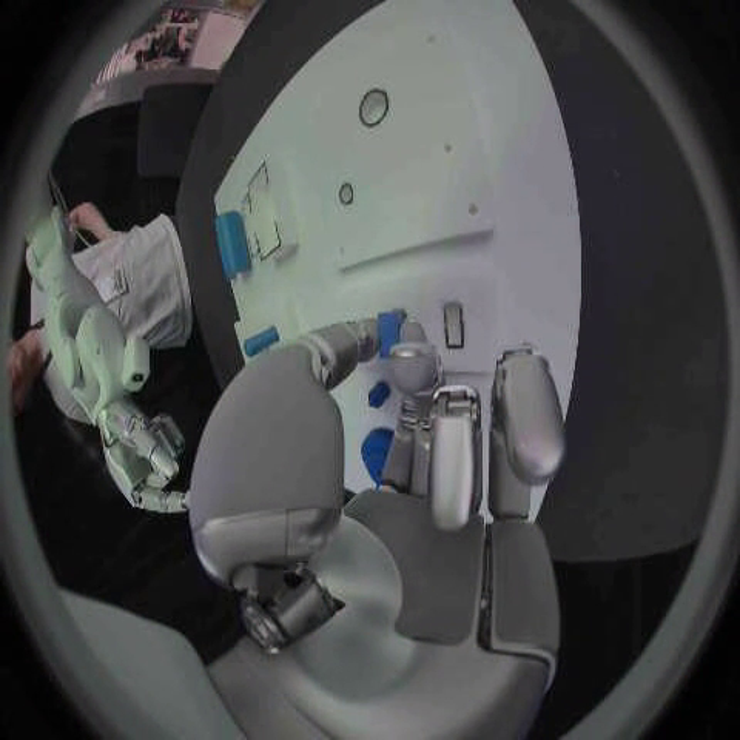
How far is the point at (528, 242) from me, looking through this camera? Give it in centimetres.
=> ~8.6 cm
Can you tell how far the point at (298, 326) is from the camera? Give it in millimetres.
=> ~205 mm
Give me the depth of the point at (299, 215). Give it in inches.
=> ~6.2 in
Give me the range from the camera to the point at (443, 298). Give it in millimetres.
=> ~120 mm
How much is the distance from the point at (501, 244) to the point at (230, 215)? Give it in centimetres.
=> ~26.8 cm
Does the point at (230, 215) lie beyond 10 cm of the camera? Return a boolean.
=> True
